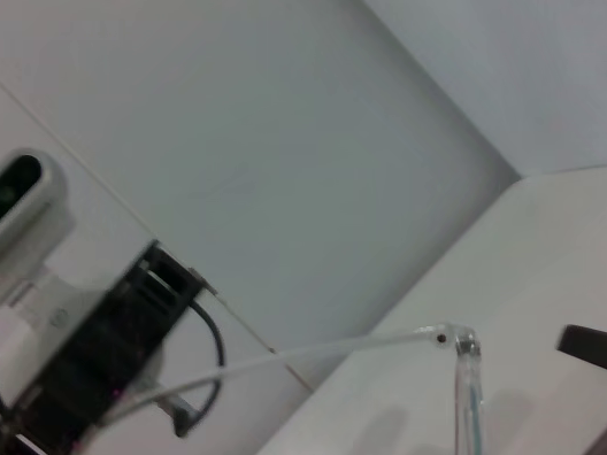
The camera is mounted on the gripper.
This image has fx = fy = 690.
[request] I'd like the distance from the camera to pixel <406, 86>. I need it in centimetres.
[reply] Around 78.9 centimetres.
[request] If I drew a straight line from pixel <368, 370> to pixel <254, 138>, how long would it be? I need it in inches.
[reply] Around 11.0 inches.
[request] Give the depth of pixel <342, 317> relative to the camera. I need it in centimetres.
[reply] Around 79.1 centimetres.
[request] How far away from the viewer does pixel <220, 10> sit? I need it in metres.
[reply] Around 0.726 metres.
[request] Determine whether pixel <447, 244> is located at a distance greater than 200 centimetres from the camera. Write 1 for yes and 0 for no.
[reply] 0
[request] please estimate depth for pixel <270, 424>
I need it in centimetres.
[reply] Around 77.7 centimetres.
